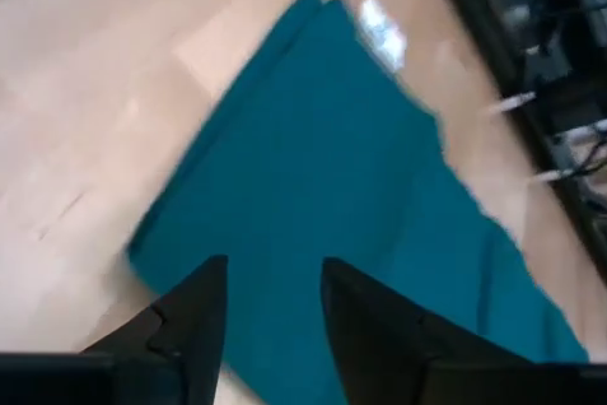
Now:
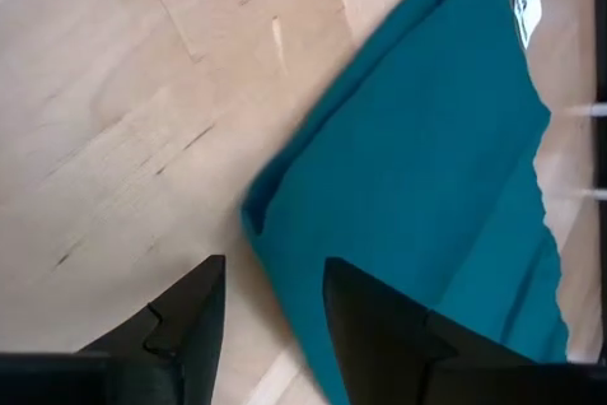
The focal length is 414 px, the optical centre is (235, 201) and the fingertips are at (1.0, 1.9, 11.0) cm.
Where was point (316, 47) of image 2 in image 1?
[175, 112]
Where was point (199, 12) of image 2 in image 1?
[55, 105]
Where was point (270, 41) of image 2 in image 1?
[128, 115]
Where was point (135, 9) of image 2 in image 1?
out of view
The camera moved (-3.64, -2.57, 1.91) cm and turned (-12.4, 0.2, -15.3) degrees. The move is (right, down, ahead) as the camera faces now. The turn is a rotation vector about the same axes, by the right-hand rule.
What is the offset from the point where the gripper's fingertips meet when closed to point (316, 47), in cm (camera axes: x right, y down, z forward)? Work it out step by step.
Same point in image 1: (175, 112)
Lens distortion: small
With the camera's turn undone = (175, 112) rotated by (12.4, -0.2, 15.3) degrees = (209, -1)
Shift in x = 209 - 316 = -107 px
Pixels from centre = 209 - 235 = -26 px
Depth = (focal length · move right - pixels from centre · move ahead) / shift = (414 · (-3.64) - (-26) · 1.91) / (-107) = (-1506.96 - (-49.66)) / (-107) = -1457.3 / (-107) = 13.6 cm
Right of the camera = (x - centre x) · depth / focal length = (316 - 235) · 13.6 / 414 = 2.7 cm
Down from the camera = (y - centre y) · depth / focal length = (47 - 201) · 13.6 / 414 = -5.1 cm
Offset = (right, down, depth) - fingertips = (2.7, -5.1, 13.6) - (1.0, 1.9, 11.0) = (1.7, -7.0, 2.6) cm
Between the fingers? no
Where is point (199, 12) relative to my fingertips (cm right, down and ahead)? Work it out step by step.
Same point in image 1: (55, 105)
Lens distortion: small
With the camera's turn undone = (55, 105) rotated by (12.4, -0.2, 15.3) degrees = (84, -46)
Shift in x = 84 - 199 = -115 px
Pixels from centre = 84 - 235 = -151 px
Depth = (focal length · move right - pixels from centre · move ahead) / shift = (414 · (-3.64) - (-151) · 1.91) / (-115) = (-1506.96 - (-288.41)) / (-115) = -1218.55 / (-115) = 10.6 cm
Right of the camera = (x - centre x) · depth / focal length = (199 - 235) · 10.6 / 414 = -0.9 cm
Down from the camera = (y - centre y) · depth / focal length = (12 - 201) · 10.6 / 414 = -4.8 cm
Offset = (right, down, depth) - fingertips = (-0.9, -4.8, 10.6) - (1.0, 1.9, 11.0) = (-1.9, -6.7, -0.4) cm
Between the fingers? no
